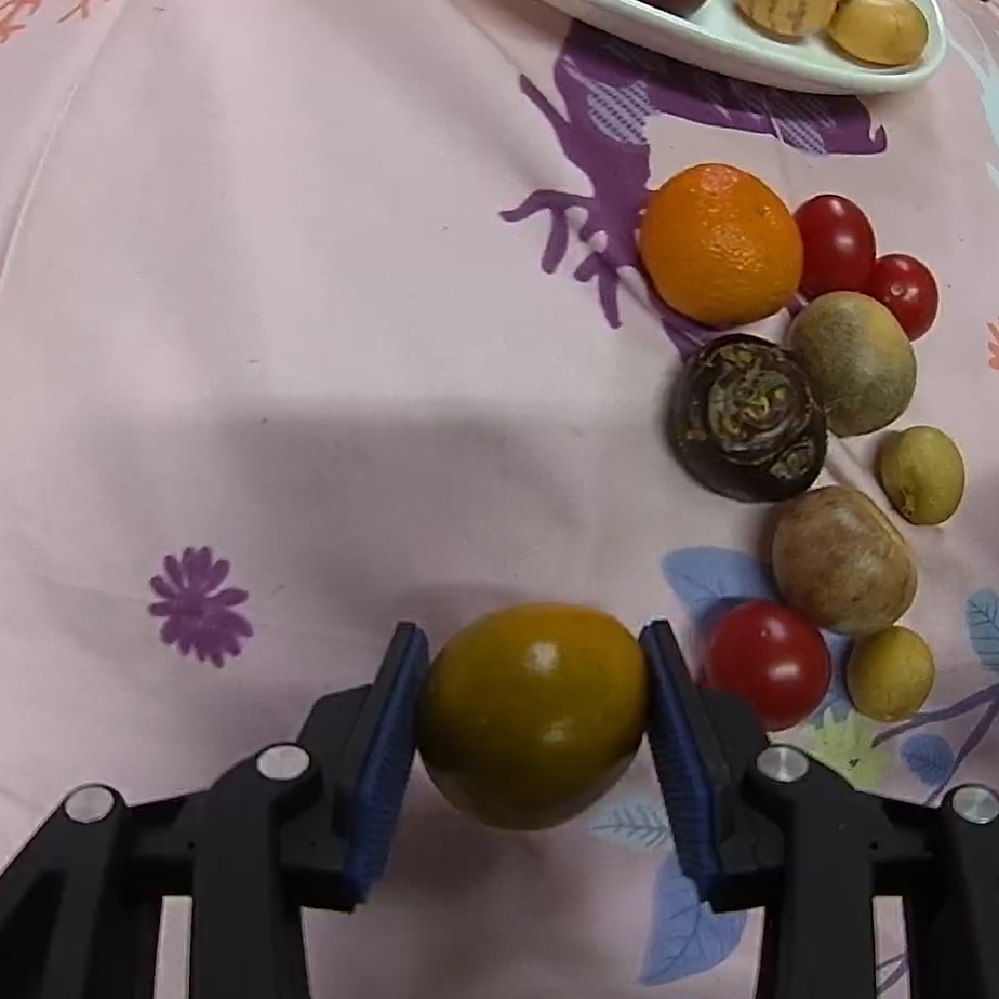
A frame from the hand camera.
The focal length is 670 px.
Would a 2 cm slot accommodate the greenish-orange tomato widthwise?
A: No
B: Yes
A
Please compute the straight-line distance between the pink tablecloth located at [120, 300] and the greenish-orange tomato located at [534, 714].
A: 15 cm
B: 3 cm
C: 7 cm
A
